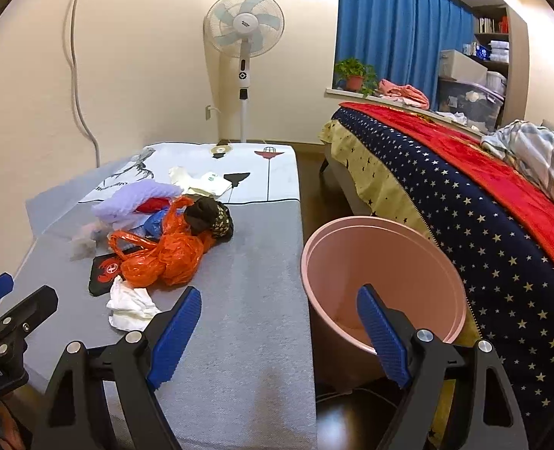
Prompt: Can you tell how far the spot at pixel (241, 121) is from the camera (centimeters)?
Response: 134.2 centimeters

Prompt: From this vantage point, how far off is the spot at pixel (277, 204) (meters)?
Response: 0.382 meters

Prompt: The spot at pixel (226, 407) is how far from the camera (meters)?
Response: 0.139 meters

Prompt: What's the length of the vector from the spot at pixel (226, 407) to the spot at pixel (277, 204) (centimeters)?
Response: 30.2 centimeters

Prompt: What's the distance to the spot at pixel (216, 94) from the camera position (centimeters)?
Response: 135.5 centimeters

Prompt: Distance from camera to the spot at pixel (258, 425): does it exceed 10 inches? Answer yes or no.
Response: no

